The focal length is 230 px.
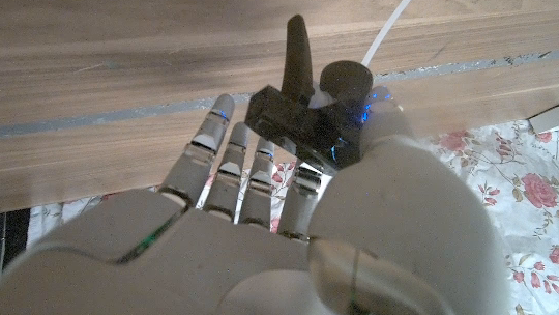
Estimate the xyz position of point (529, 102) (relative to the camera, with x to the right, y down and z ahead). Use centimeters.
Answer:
(54.4, -11.0, 50.0)

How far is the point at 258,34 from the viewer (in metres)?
0.19

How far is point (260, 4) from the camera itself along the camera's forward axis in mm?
171

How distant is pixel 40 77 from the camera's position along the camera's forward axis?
18.8 centimetres

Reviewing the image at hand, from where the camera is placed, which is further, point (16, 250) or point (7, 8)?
point (16, 250)

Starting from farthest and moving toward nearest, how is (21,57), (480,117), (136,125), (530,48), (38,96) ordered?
(480,117) → (530,48) → (136,125) → (38,96) → (21,57)

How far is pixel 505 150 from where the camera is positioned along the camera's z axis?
1.885ft

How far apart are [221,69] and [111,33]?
0.08 meters

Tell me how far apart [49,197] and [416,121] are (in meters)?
0.69

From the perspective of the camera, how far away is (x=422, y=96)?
1.187 ft

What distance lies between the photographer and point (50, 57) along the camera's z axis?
175 mm

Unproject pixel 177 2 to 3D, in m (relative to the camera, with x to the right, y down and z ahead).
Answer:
(-0.067, -0.093, 0.158)

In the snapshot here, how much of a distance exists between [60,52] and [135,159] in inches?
7.70

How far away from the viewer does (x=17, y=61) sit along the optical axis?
0.17m

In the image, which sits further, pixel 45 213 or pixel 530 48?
pixel 45 213

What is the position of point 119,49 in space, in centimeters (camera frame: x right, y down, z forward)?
(-11.9, -7.4, 18.0)

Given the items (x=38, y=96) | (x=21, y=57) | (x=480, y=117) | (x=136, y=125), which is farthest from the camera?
(x=480, y=117)

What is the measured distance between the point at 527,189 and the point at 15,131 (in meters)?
0.88

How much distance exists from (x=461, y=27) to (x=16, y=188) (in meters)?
0.61

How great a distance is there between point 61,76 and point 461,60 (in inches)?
16.35

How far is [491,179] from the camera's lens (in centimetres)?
52.5

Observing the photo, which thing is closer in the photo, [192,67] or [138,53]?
[138,53]

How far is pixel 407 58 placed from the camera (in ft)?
0.86
